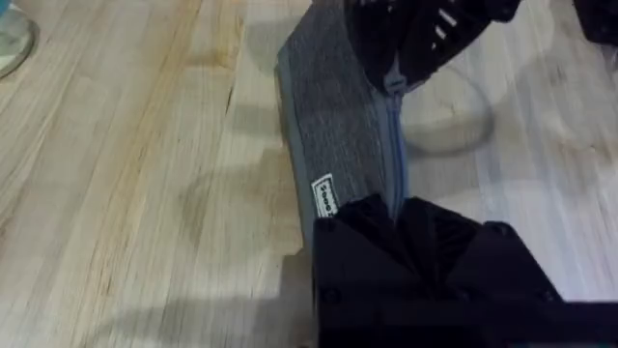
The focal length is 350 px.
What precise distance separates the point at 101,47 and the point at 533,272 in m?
0.368

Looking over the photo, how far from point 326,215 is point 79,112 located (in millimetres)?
227

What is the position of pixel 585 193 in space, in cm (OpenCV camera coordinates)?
(25.2, 1.5, 31.7)

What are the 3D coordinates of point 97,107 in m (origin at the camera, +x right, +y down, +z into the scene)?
(-0.178, -0.059, 0.298)

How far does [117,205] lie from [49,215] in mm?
47

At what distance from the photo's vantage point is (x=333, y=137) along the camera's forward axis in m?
0.237

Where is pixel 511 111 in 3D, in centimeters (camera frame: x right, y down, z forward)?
(20.2, -6.5, 34.7)

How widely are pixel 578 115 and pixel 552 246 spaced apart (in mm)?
151

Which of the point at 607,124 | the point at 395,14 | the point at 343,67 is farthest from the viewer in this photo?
the point at 607,124

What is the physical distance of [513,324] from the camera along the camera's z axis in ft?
0.283

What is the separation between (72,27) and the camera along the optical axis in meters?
0.330

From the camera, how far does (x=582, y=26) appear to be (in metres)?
0.407

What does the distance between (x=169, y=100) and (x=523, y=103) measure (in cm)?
34.1

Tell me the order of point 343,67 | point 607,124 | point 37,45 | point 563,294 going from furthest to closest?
point 607,124, point 37,45, point 563,294, point 343,67

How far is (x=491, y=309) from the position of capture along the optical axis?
0.292 ft

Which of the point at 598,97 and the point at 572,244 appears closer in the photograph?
the point at 572,244

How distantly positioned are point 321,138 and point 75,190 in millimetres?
191

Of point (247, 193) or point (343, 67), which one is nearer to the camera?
point (343, 67)

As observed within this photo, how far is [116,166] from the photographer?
0.279 metres

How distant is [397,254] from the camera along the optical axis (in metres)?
0.124

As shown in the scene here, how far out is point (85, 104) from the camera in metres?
0.299

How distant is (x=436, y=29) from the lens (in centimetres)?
17.6

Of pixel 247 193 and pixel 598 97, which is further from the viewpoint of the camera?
pixel 598 97
